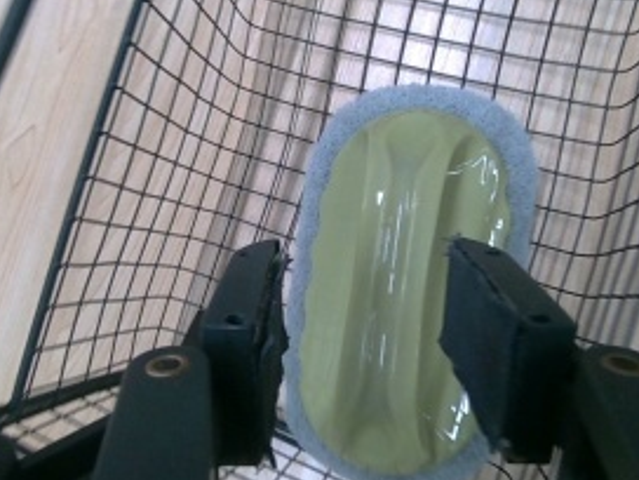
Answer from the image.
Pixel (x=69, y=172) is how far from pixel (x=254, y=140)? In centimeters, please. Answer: The straight-line distance between pixel (x=254, y=140) and pixel (x=69, y=172) is 9.3 cm.
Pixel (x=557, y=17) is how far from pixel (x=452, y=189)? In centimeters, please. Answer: The straight-line distance between pixel (x=452, y=189) and pixel (x=557, y=17) is 9.2 cm.
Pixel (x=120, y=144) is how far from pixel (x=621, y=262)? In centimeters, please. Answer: The straight-line distance between pixel (x=621, y=262) and pixel (x=120, y=144) is 20.6 cm.
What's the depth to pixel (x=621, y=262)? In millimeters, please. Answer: From the viewpoint of this photo, pixel (x=621, y=262) is 175 mm away.
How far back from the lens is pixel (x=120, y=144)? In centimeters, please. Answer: Seen from the camera, pixel (x=120, y=144) lies at a depth of 22.9 cm.
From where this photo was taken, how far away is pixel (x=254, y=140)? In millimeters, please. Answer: Measured from the camera, pixel (x=254, y=140) is 213 mm away.
